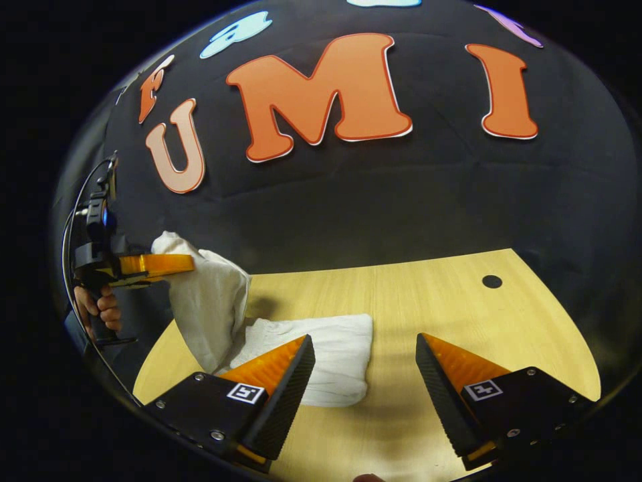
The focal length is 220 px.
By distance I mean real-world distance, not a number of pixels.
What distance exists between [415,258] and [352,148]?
1.217 feet

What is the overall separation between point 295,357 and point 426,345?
0.09 metres

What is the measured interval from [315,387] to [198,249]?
0.71m

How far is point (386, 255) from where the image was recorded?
1.853ft

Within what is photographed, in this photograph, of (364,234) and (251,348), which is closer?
(251,348)

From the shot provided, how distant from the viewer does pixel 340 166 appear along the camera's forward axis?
16.86 inches

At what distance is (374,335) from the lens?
389 mm

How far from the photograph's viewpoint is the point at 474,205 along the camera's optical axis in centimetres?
39.4

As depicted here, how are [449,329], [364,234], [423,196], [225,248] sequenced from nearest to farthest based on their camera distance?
1. [449,329]
2. [423,196]
3. [364,234]
4. [225,248]

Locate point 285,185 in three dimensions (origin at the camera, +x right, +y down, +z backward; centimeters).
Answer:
(-8.9, -15.0, -49.2)

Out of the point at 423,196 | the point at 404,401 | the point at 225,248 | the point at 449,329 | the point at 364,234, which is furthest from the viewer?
the point at 225,248

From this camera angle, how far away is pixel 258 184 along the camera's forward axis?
0.51 m

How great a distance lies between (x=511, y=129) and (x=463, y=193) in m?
0.21

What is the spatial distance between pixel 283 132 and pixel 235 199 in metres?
0.25

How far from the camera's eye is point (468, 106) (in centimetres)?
25.4

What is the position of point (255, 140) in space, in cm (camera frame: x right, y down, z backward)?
(-16.0, -25.8, -42.6)

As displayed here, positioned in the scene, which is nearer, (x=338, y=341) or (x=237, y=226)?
(x=338, y=341)

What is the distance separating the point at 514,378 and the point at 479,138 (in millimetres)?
451

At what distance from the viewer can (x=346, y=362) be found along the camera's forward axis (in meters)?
0.31

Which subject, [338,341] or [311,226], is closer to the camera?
[338,341]

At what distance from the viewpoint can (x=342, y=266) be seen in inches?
24.80

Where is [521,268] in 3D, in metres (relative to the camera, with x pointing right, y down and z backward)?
(0.510, 0.080, -0.364)

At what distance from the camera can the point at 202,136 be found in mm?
440
